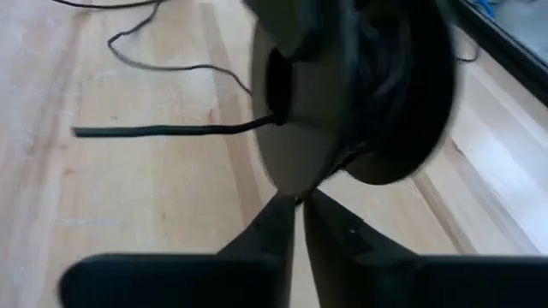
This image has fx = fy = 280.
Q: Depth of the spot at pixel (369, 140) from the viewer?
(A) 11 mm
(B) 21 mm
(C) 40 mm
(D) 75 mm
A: (D)
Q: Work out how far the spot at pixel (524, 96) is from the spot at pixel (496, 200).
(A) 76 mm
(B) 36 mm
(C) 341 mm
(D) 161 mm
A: (D)
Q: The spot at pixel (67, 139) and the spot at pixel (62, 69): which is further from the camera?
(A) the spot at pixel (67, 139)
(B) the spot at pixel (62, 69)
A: (B)
